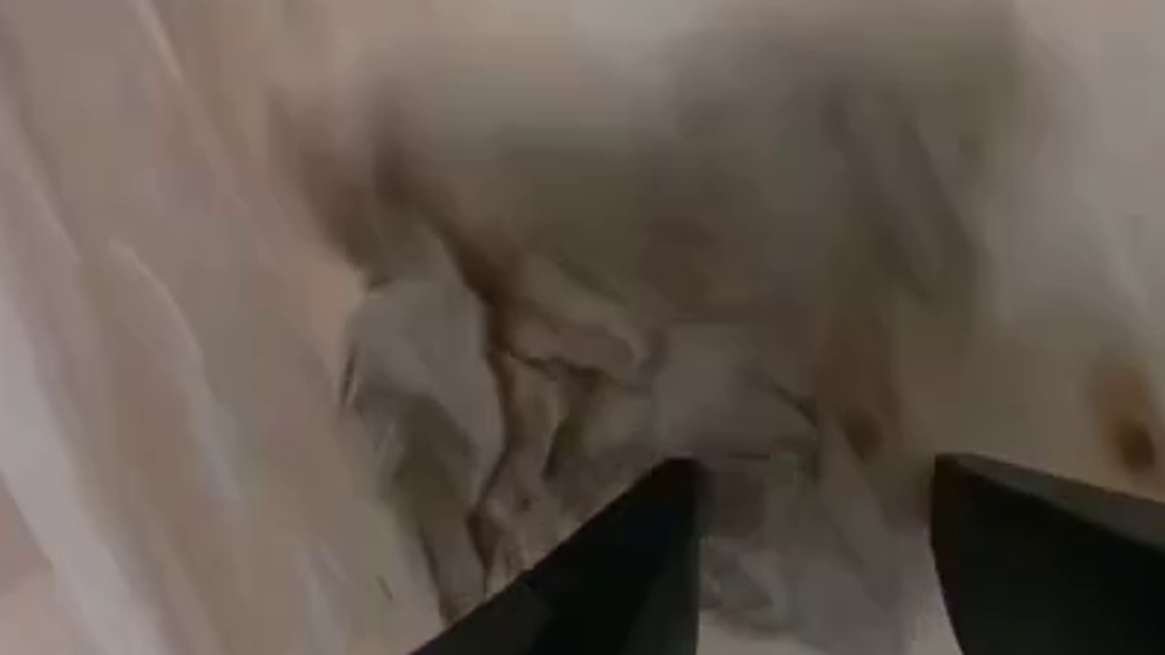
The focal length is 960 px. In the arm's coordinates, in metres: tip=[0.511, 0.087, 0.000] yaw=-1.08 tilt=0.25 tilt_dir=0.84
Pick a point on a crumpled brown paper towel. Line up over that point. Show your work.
Crumpled brown paper towel: at (635, 408)
Spot straight below the gripper: (819, 491)
Error right in the picture ≈ -0.020 m
Error up in the picture ≈ 0.009 m
Picture right, in the arm's axes = (cos(yaw), sin(yaw)) = (cos(-1.08), sin(-1.08)) = (0.471, -0.882)
Picture up, in the arm's axes = (-sin(yaw), cos(yaw)) = (0.882, 0.471)
Move = error right · picture right + error up · picture up = -0.020 · (0.471, -0.882) + 0.009 · (0.882, 0.471) = (-0.001, 0.022) m
Goal = tip + move = (0.511, 0.087) + (-0.001, 0.022) = (0.510, 0.109) m
Length of the move = √((-0.001)² + 0.022²) = 0.022 m
Lined up already (within 0.02 m)? 0.022 ≥ 0.02, so no
